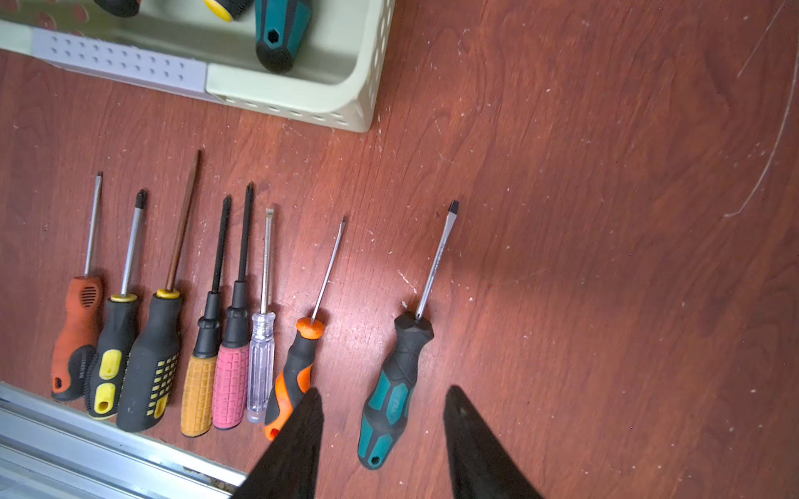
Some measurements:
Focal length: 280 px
> In this image, is the lone teal-handled screwdriver @ (404,350) less than 20 centimetres from the tips of the fingers?
yep
